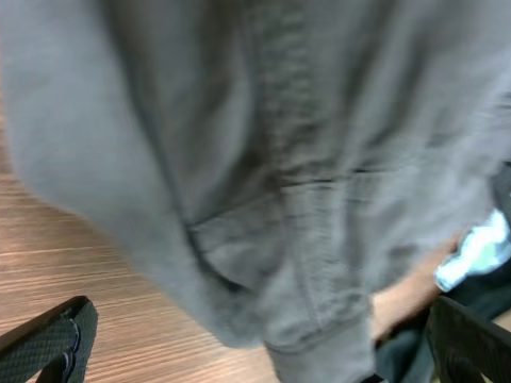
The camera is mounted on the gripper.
Question: Determine the lateral and vertical displacement of the end effector required to align it with the grey cloth @ (274, 137) in the gripper's own frame.
1: right 0.5 cm and up 3.5 cm
2: right 0.5 cm and down 3.5 cm
Answer: 1

Question: Along the direction of approach, how far does the grey cloth @ (274, 137) lie ahead of the tips?
1: 2.6 cm
2: 1.4 cm
3: 9.5 cm
4: 5.0 cm
Answer: 4

